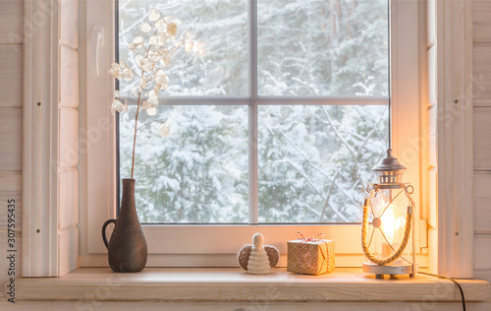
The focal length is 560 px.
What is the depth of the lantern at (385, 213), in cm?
145.0
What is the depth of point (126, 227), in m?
1.479
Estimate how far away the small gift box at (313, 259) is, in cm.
146.2
